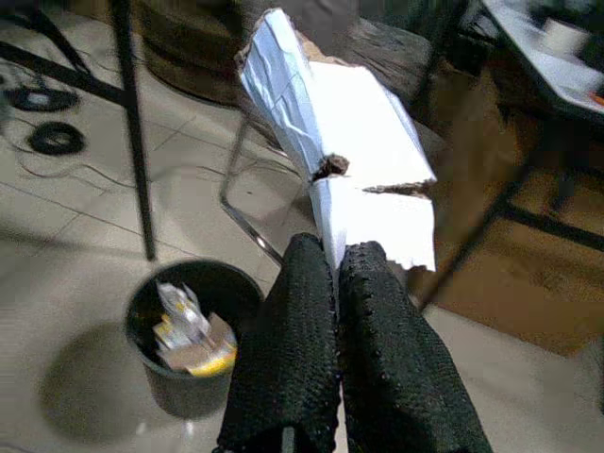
Where along the depth axis is the surface at column 175, row 360, counting from the camera? -> 0.707 meters.
From the camera's point of view, is the surface at column 163, row 438 more than 2 meters away? -> No.
What is the true 3D distance from the surface at column 198, row 314 to the surface at column 163, row 438? -> 0.262 meters.
